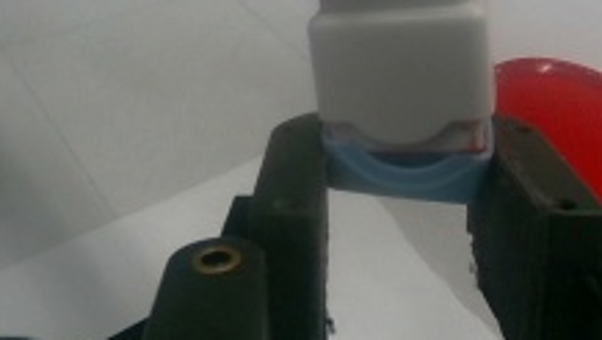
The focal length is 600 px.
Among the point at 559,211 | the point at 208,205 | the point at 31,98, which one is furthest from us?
the point at 31,98

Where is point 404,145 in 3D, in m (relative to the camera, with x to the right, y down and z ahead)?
(0.015, -0.004, 0.083)

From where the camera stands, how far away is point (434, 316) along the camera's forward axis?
0.16m

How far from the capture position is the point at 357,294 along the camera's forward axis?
16.3cm

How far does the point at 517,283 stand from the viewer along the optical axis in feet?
0.25

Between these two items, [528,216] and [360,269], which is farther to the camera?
[360,269]

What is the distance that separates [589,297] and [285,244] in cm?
3.8

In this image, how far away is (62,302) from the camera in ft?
0.51

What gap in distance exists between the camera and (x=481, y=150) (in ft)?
0.28

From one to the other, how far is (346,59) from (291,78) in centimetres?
14.7

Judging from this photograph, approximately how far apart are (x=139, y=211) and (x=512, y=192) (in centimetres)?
12.1

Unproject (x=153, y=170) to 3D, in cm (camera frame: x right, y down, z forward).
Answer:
(-4.4, 0.0, 18.6)

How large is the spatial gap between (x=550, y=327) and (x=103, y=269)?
0.12 metres

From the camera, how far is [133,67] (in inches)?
8.58

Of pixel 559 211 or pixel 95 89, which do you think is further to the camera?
pixel 95 89

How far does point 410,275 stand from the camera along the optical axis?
0.17m

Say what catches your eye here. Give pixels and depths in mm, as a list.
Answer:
- blue cap (404, 170): 86 mm

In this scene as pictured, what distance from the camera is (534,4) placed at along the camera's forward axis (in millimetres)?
279
